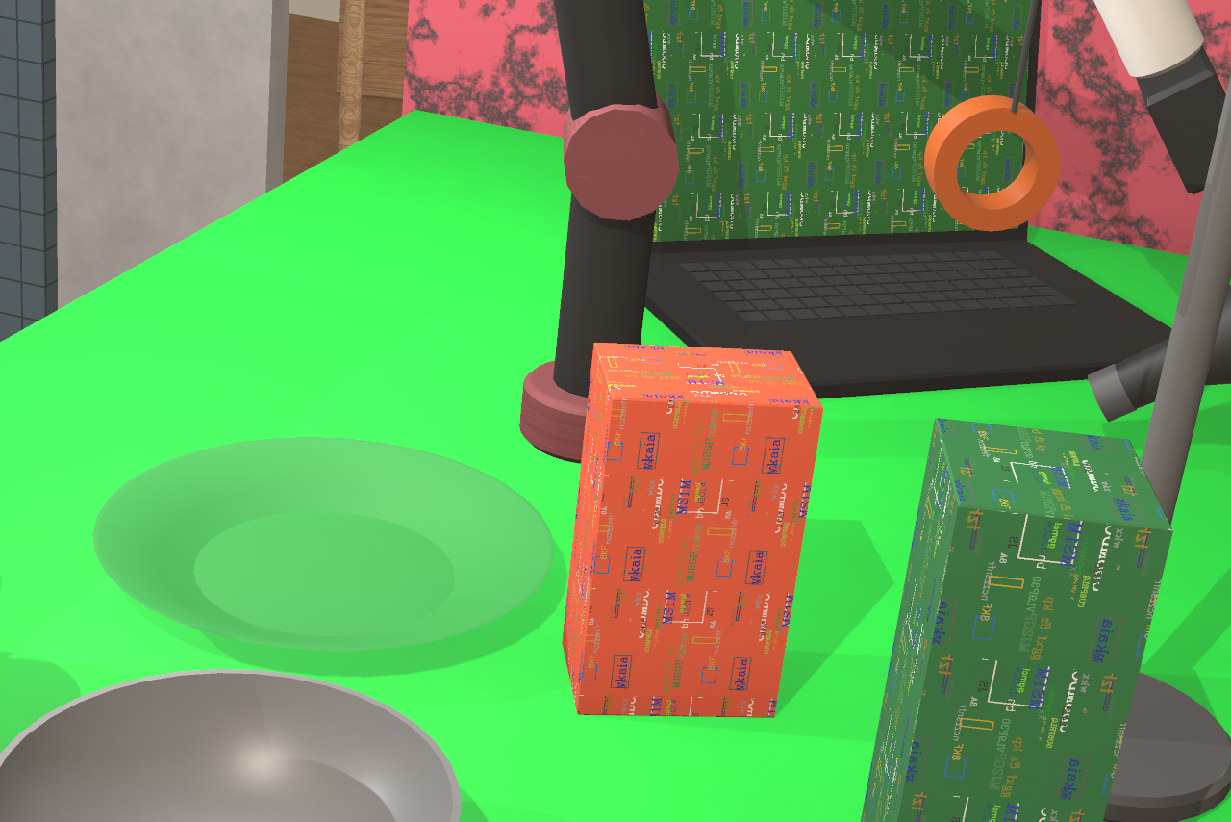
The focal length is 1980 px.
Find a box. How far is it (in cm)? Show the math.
Pixel: (688, 529)
Endpoints: (672, 716), (711, 347)
Size in the image = √((711 - 672)² + (716 - 347)²) = 371 px
Physical size ≈ 16.4 cm
Depth = focal length · physical size / size in the image = 1980 · 16.4 / 371 = 87.5 cm
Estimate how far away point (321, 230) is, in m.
1.423
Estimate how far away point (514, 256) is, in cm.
141.5
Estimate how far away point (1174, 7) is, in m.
1.043
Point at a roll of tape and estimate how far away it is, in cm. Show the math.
Pixel: (1013, 197)
Endpoints: (943, 115), (1039, 211)
Size in the image = √((1039 - 943)² + (211 - 115)²) = 136 px
Physical size ≈ 5.4 cm
Depth = focal length · physical size / size in the image = 1980 · 5.4 / 136 = 78.6 cm
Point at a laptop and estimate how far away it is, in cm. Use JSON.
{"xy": [852, 203], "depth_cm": 147.1}
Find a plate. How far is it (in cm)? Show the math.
Pixel: (323, 544)
Endpoints: (93, 543), (552, 543)
Size in the image = 552 - 93 = 459 px
Physical size ≈ 21.6 cm
Depth = focal length · physical size / size in the image = 1980 · 21.6 / 459 = 93.2 cm
